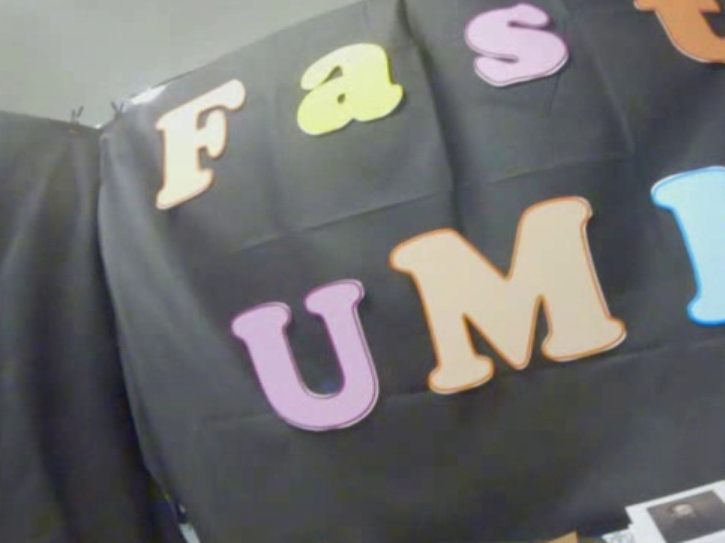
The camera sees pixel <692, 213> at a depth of 75.4 centimeters.
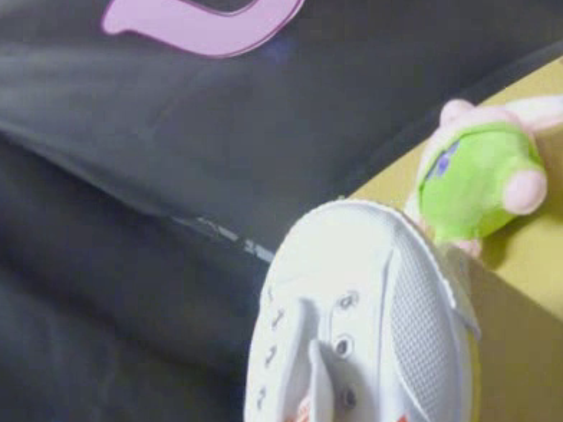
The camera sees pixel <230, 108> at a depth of 87.4 centimeters.
